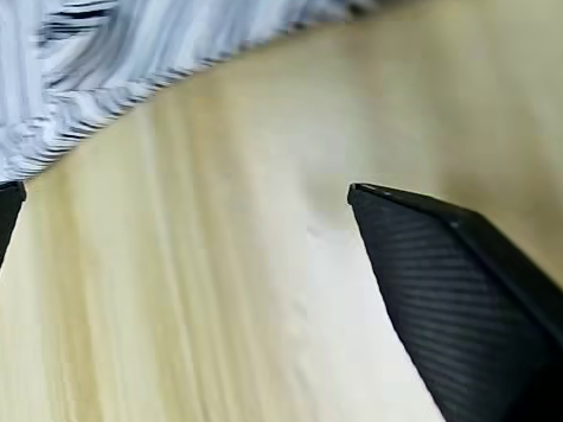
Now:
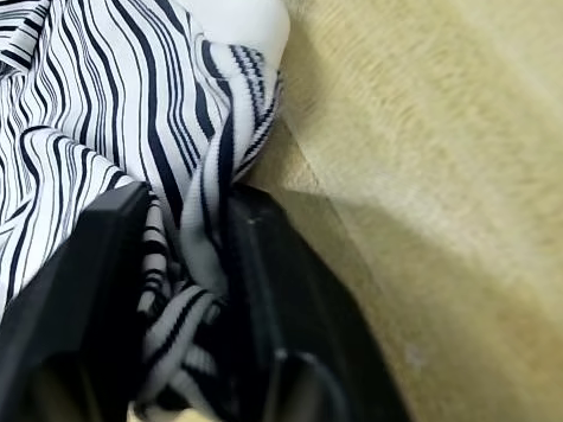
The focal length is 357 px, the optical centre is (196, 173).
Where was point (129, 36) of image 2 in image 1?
out of view
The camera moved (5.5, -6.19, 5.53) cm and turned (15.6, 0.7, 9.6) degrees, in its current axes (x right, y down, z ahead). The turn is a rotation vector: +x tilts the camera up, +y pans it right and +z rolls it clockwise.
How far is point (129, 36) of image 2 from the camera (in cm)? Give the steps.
Same point in image 1: out of view, so can't triangulate
Depth ~ 12.5 cm
